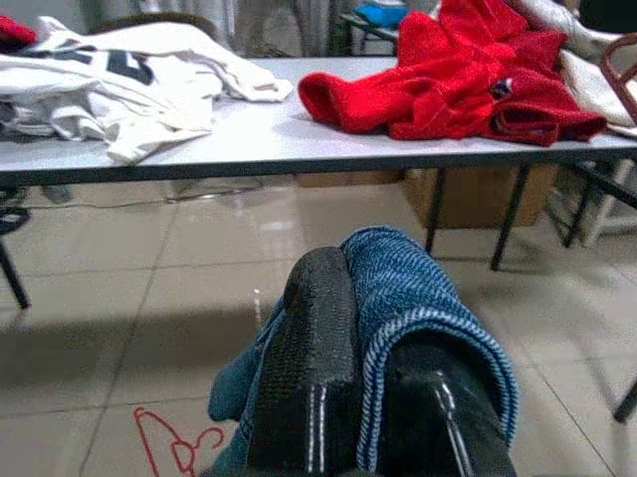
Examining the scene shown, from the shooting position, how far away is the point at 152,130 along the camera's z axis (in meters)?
0.460

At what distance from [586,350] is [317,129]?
108.4 centimetres

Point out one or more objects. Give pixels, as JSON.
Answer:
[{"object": "floor", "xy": [200, 248]}]

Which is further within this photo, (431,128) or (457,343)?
(431,128)

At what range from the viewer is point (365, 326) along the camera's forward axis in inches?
2.47

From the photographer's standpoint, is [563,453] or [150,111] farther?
[563,453]

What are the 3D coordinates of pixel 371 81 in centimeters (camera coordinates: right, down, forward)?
(7.3, -22.1, 56.7)

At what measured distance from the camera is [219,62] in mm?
651

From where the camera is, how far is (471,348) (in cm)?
6.2

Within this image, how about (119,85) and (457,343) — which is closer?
(457,343)

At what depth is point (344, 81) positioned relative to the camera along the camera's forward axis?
1.676ft

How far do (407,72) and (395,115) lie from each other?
8.6cm

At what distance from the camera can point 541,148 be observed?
1.610ft

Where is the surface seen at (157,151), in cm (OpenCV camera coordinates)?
(-18.5, -9.9, 45.8)

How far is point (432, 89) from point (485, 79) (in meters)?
0.075

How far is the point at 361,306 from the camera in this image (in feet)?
0.222

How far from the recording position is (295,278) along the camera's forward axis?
0.085 m

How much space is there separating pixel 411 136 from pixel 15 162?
1.453ft
